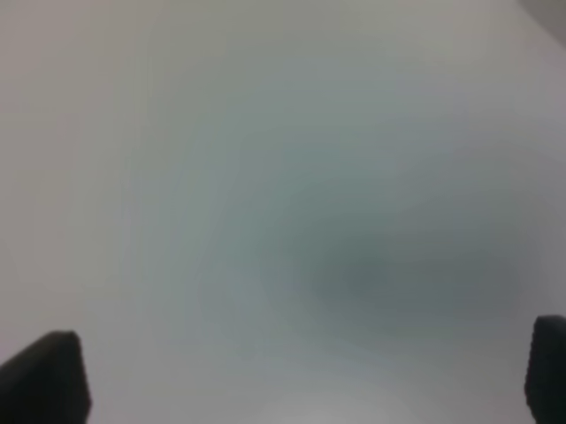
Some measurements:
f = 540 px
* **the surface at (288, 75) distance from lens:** 31 centimeters
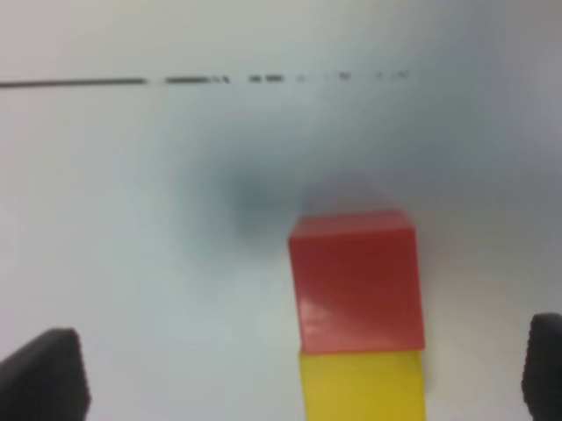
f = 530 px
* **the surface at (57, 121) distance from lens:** 22 centimeters
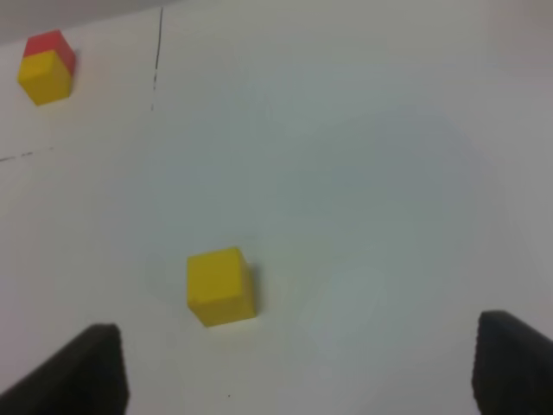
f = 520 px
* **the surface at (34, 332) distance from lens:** 42 centimeters
